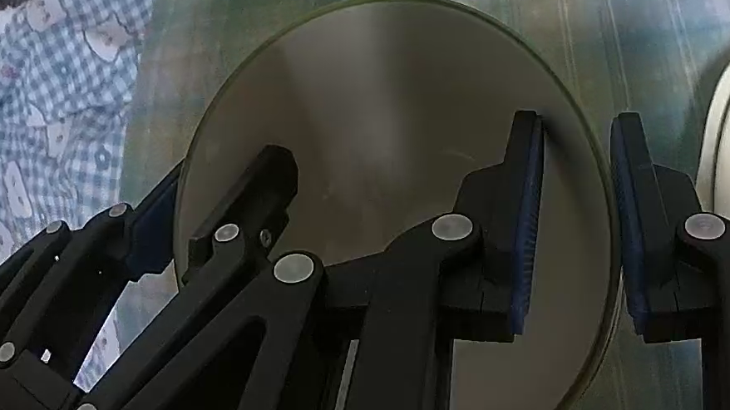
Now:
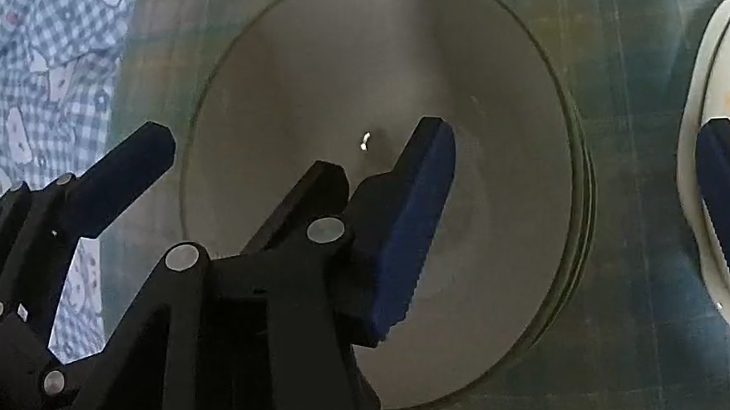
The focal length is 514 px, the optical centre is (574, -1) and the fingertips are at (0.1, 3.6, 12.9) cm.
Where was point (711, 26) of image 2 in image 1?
[718, 92]
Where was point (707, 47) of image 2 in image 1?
[716, 112]
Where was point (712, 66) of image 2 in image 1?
[721, 129]
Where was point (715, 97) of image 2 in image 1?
[726, 159]
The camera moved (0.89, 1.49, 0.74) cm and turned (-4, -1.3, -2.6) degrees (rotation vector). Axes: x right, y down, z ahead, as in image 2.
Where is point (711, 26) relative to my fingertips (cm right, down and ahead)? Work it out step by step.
Match in image 1: (718, 92)
Lens distortion: small
Without the rotation = (718, 92) rotated by (4, 1.3, 2.6) degrees = (726, 62)
Disparity in y = 62 − 26 = 36 px
Pixels from centre = 62 − (-1) = 63 px
Depth = (focal length × move down − pixels from centre × move ahead) ÷ disparity = (514 × 1.49 − 63 × 0.74) ÷ 36 = (765.86 − 46.62) ÷ 36 = 719.24 ÷ 36 = 20.0 cm
Right of the camera ≈ 5.5 cm
Down from the camera ≈ 1.1 cm
Offset = (right, down, depth) − fingertips = (5.5, 1.1, 20.0) − (0.1, 3.6, 12.9) = (5.4, -2.5, 7.1) cm
Would the fingertips close on that exact spot? no
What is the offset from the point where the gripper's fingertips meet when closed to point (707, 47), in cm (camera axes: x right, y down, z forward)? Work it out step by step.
Match in image 1: (716, 112)
Lens distortion: too large to triangulate
Estimated depth ≈ 19.0 cm
Right of the camera = (x − centre x) × depth ÷ focal length = (707 − 574) × 19.0 ÷ 514 = 4.9 cm
Down from the camera = (y − centre y) × depth ÷ focal length = (47 − (-1)) × 19.0 ÷ 514 = 1.8 cm
Offset = (right, down, depth) − fingertips = (4.9, 1.8, 19.0) − (0.1, 3.6, 12.9) = (4.8, -1.8, 6.1) cm
Would the fingertips close on that exact spot? no
